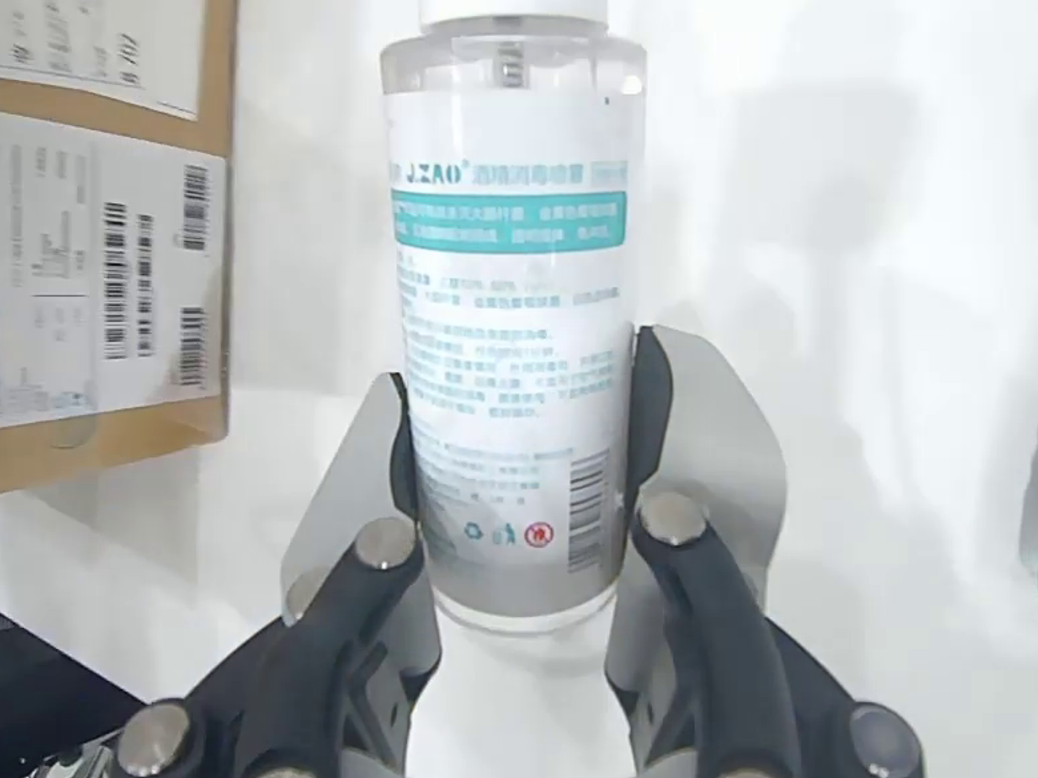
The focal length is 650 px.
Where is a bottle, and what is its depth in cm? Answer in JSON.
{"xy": [517, 100], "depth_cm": 8.2}
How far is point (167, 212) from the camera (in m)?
0.24
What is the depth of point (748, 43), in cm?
17.2
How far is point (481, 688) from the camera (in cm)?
24.1
